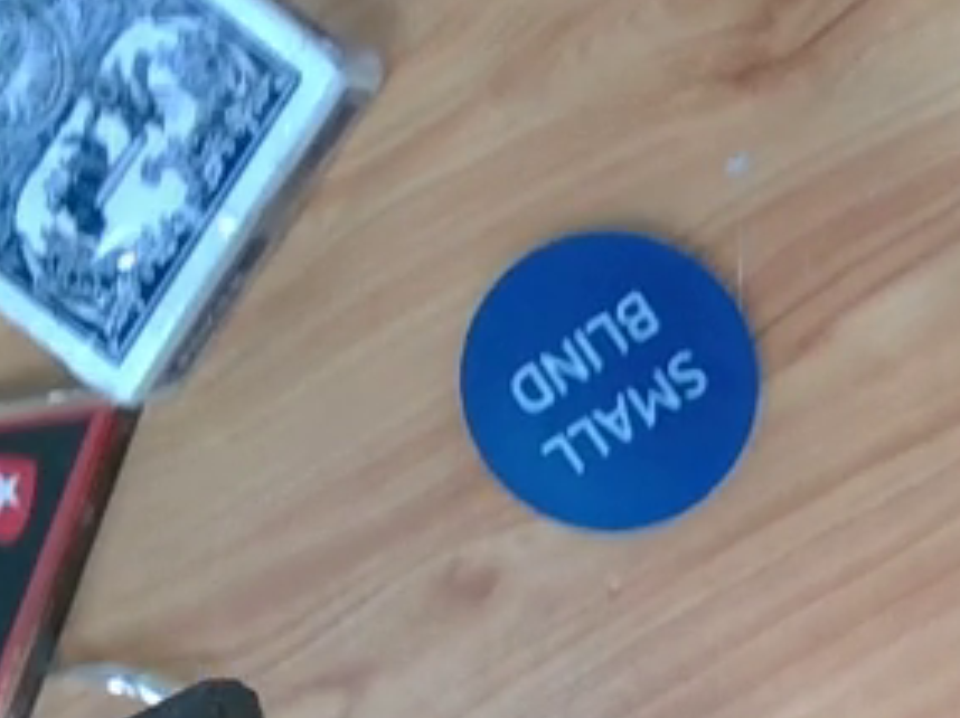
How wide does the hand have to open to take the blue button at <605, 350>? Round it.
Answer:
About 5cm
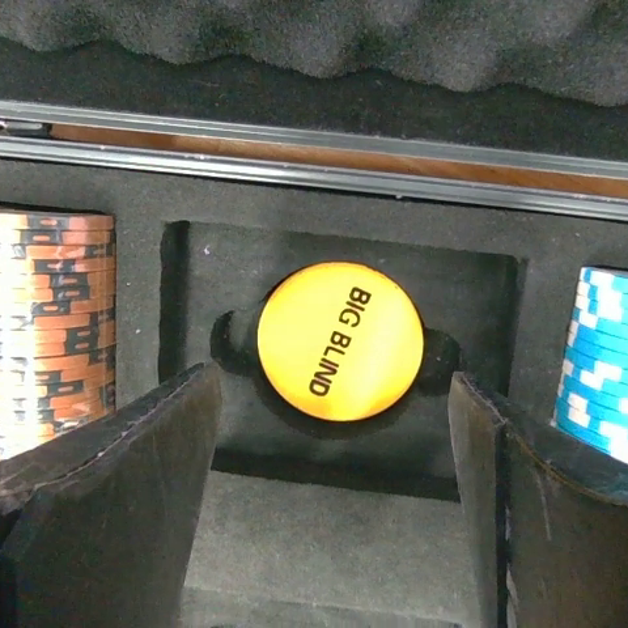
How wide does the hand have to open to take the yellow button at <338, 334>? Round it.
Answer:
About 5cm
